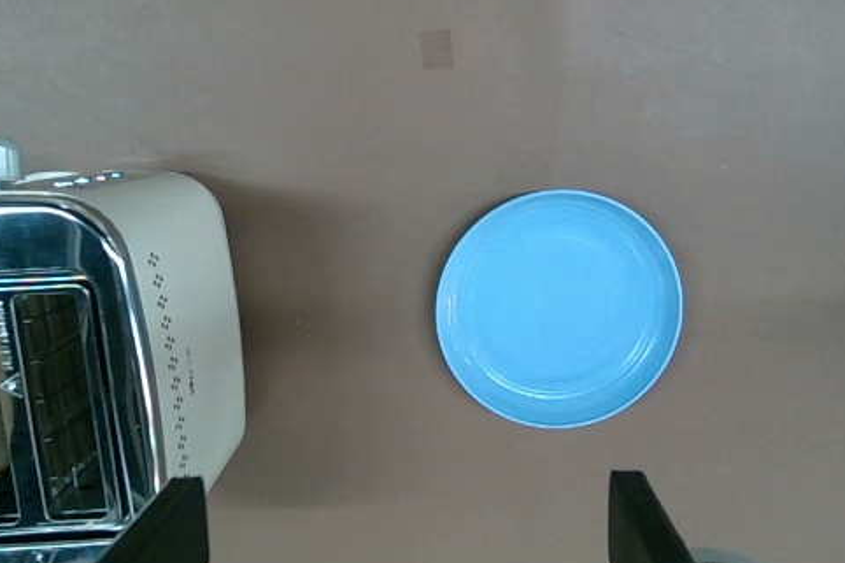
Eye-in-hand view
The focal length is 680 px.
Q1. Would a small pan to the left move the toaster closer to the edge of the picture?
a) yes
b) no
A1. b) no

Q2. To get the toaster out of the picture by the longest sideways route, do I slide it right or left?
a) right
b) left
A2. a) right

